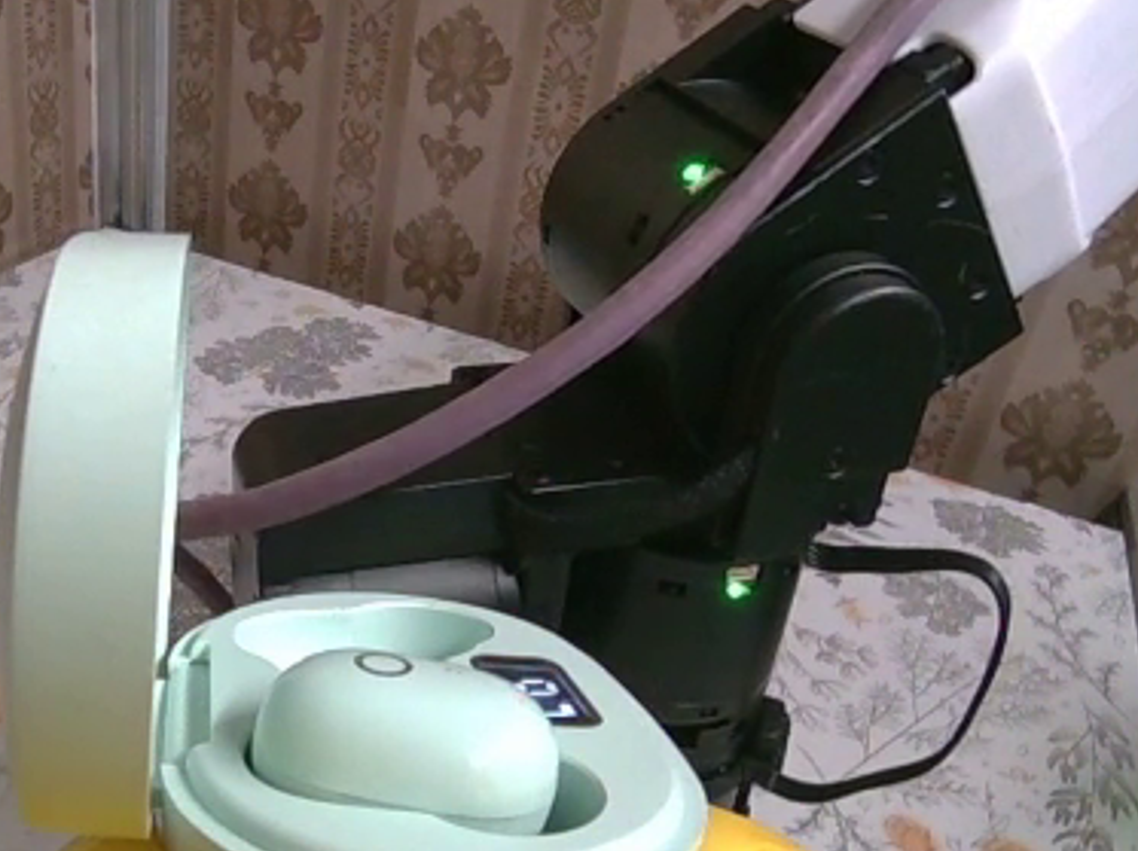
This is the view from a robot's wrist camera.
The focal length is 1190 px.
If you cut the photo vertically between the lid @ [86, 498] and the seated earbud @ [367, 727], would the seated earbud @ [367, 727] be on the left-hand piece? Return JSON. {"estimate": "no"}
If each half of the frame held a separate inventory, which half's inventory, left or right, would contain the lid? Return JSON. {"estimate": "left"}
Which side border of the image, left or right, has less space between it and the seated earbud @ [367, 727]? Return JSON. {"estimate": "left"}
